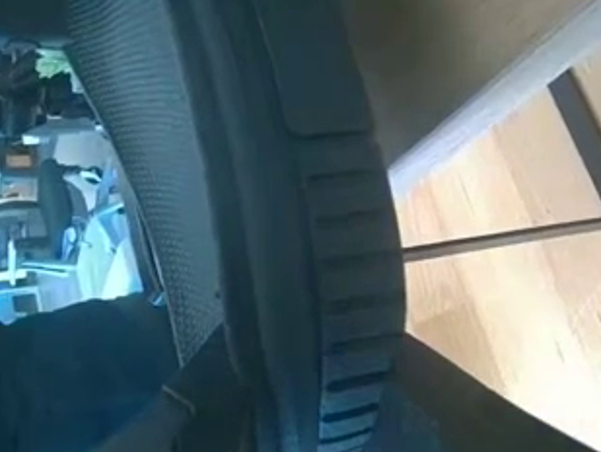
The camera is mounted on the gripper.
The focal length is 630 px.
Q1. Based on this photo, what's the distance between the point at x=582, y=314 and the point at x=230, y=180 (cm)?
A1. about 21.7cm

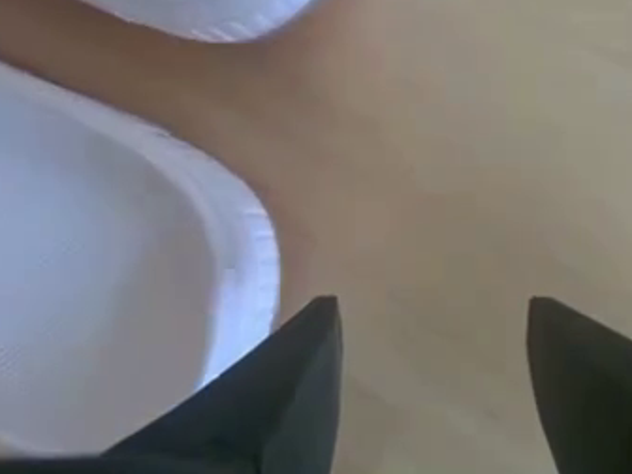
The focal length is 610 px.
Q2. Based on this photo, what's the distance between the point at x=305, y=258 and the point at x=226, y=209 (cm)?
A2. about 2.2cm

